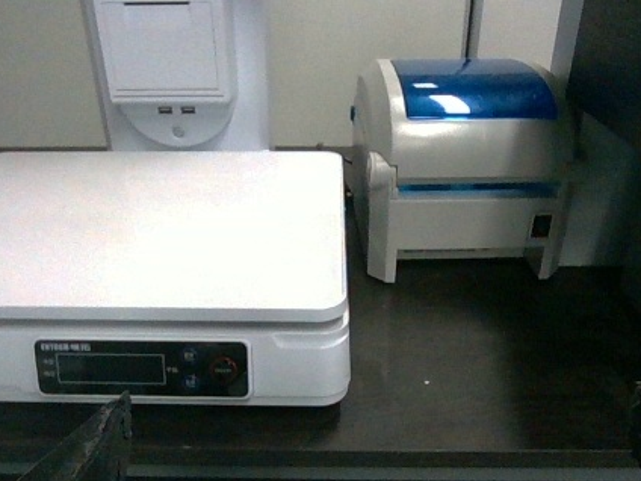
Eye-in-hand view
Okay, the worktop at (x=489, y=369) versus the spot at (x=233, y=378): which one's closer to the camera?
the spot at (x=233, y=378)

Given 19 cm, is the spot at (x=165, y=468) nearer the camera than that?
no

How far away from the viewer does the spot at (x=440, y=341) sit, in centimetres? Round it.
48 cm

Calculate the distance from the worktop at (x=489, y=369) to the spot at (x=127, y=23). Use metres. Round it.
0.46 m

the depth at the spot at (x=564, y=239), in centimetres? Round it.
56 cm

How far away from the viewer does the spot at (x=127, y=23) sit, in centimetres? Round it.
60 cm

